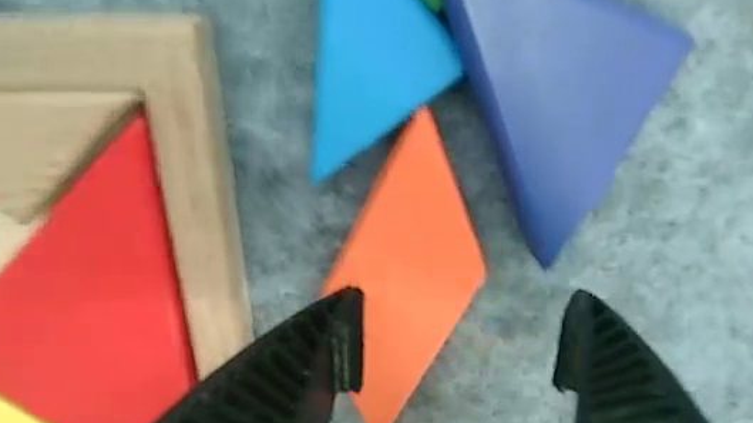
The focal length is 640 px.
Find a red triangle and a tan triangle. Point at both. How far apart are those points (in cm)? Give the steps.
Red triangle: at (76, 335), depth: about 12.2 cm
Tan triangle: at (12, 144), depth: about 10.6 cm
Difference across the image: about 3.5 cm
Depth difference = 12.2 - 10.6 = 1.6 cm
Distance = sqrt(difference across the image^2 + depth difference^2) = sqrt(3.5^2 + 1.6^2) = 3.8 cm
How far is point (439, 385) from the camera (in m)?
0.140
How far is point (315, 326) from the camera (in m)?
0.112
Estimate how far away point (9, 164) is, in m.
0.108
